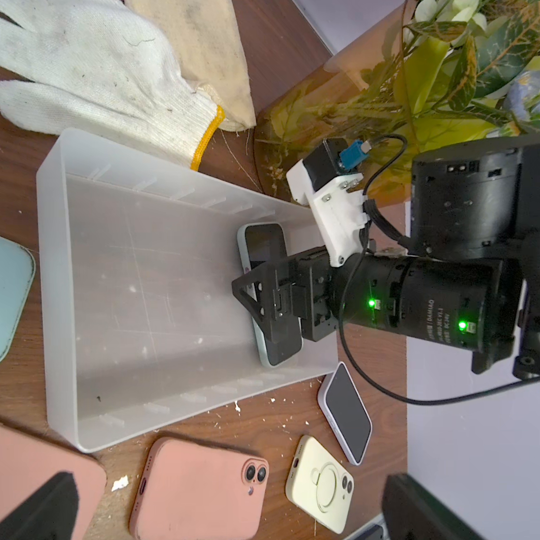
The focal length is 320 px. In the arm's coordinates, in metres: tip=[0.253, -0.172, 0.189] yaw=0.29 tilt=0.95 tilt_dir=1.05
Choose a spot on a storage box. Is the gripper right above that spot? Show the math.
Storage box: pixel (53, 295)
Where the gripper would land: (59, 402)
Error right in the picture ~ -0.007 m
Error up in the picture ~ 0.061 m
Picture right, in the arm's axes = (cos(yaw), sin(yaw)) = (cos(0.29), sin(0.29)) = (0.958, 0.286)
Picture up, in the arm's axes = (-sin(yaw), cos(yaw)) = (-0.286, 0.958)
Move = error right * picture right + error up * picture up = -0.007 * (0.958, 0.286) + 0.061 * (-0.286, 0.958) = (-0.024, 0.056) m
New position = tip + move = (0.253, -0.172) + (-0.024, 0.056) = (0.229, -0.116) m
Distance to move = sqrt((-0.024)**2 + 0.056**2) = 0.061 m
Lined up (within 0.02 m)? 0.061 >= 0.02, so no
